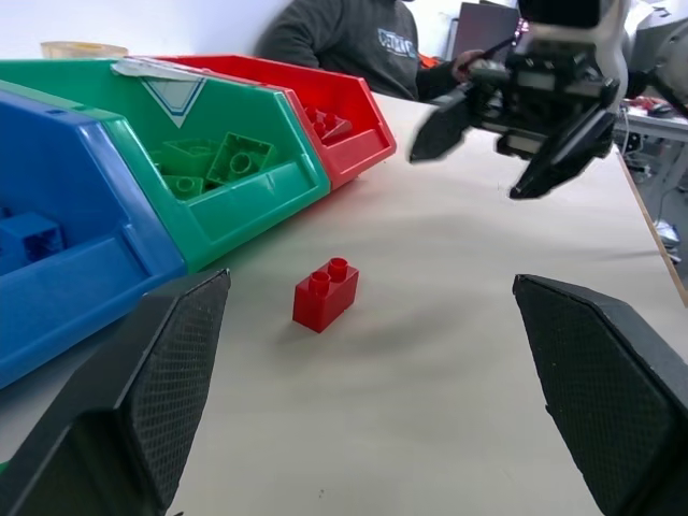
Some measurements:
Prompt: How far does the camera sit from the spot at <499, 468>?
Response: 0.147 metres

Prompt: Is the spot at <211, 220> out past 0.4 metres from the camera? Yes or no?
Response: no

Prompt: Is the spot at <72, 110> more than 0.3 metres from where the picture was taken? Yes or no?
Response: no

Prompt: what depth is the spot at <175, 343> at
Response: 0.071 metres

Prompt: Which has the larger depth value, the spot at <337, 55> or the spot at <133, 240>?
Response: the spot at <337, 55>

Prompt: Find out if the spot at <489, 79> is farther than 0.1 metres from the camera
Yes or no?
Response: yes

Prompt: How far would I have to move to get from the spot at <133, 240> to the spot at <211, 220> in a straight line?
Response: 0.043 metres

